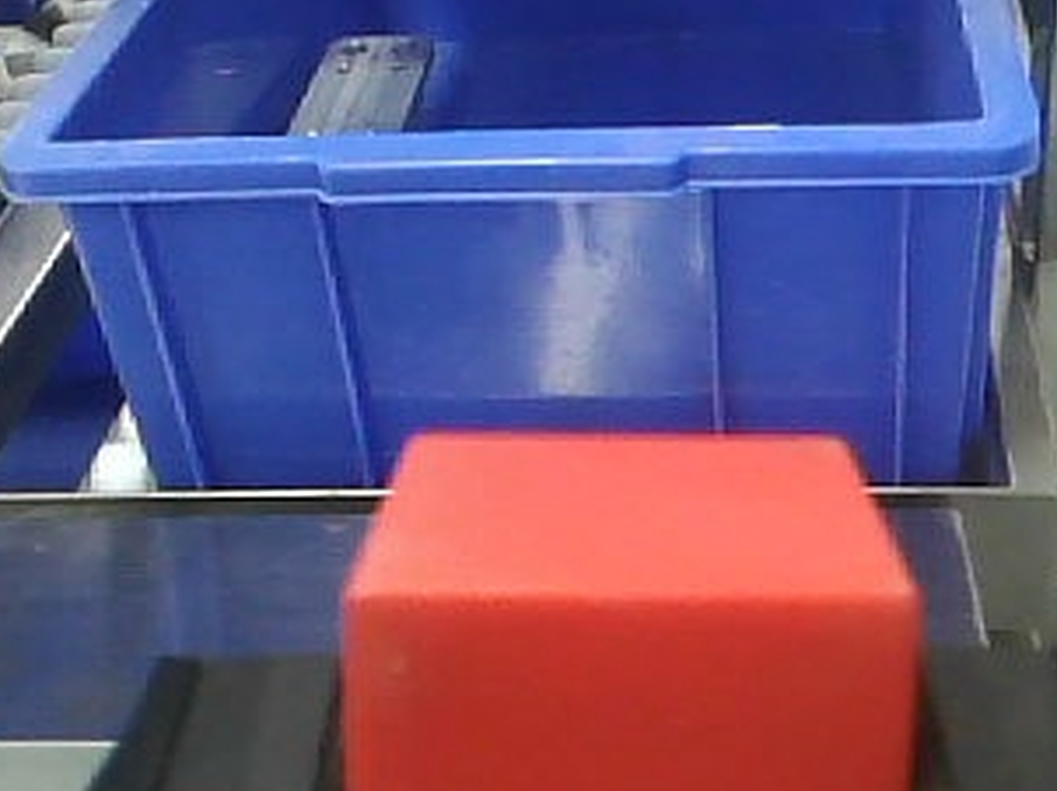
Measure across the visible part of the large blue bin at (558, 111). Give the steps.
Actual span ≈ 34.4 cm
Edge pixels: (29, 118), (1033, 106)
Span in the image = √((1033 − 29)² + (118 − 106)²) = 1004 px
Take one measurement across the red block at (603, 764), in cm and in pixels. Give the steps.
Actual span ≈ 3.2 cm
Edge pixels: (343, 762), (910, 768)
Span in the image = √((910 − 343)² + (768 − 762)²) = 567 px
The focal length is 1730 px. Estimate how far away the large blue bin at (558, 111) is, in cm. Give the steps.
Distance = focal length × actual span / span in the image = 1730 × 34.4 / 1004 = 59.3 cm
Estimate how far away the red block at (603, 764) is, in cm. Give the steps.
Distance = focal length × actual span / span in the image = 1730 × 3.2 / 567 = 9.8 cm
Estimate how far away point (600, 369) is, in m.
0.625
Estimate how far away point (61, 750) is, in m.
0.489
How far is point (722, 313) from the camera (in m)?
0.605
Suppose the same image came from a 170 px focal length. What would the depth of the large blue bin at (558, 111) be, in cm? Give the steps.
Distance = focal length × actual span / span in the image = 170 × 34.4 / 1004 = 5.8 cm
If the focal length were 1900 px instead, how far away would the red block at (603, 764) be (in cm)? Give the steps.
Distance = focal length × actual span / span in the image = 1900 × 3.2 / 567 = 10.7 cm
